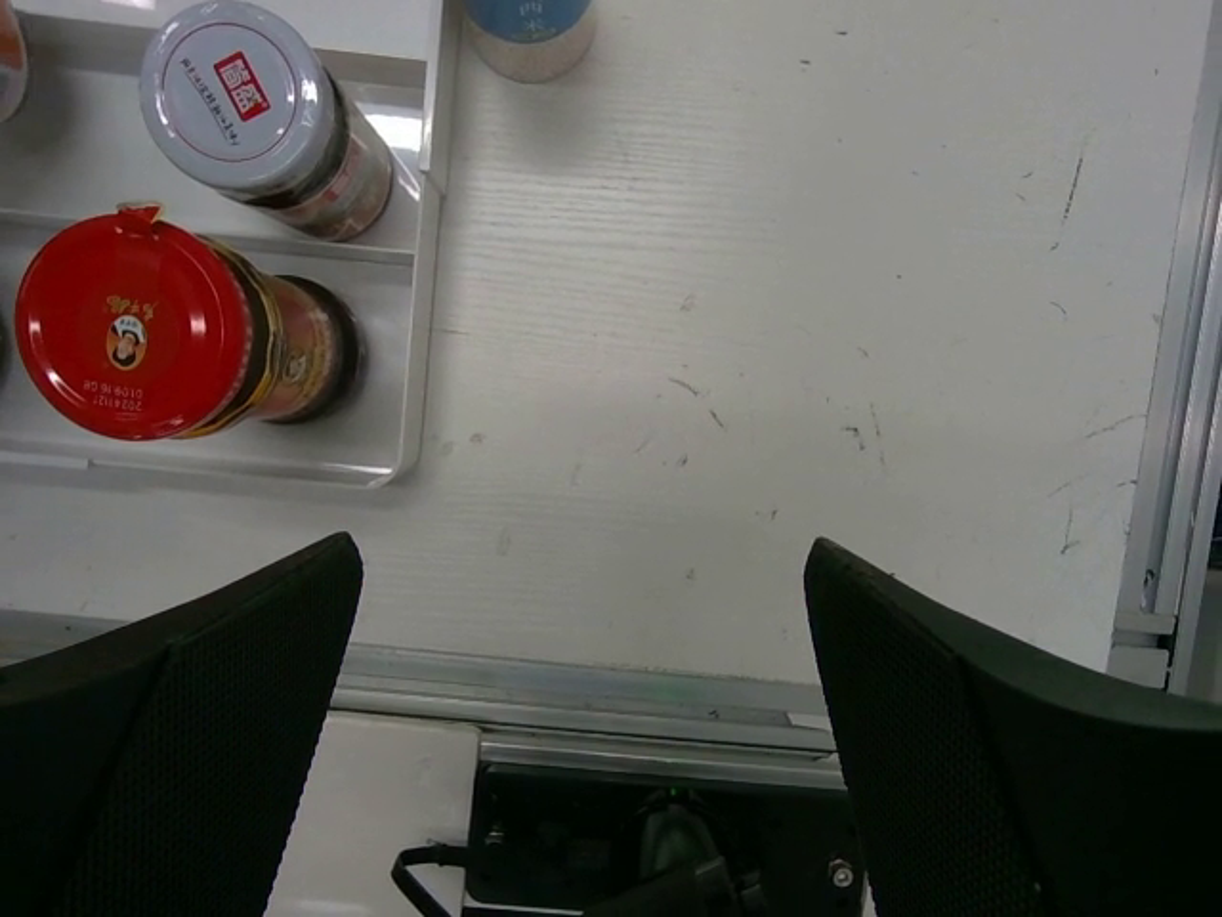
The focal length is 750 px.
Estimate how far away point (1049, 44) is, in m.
0.350
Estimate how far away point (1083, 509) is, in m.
0.370
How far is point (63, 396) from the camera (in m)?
0.215
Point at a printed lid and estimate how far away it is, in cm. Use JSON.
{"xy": [134, 314], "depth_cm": 21.4}
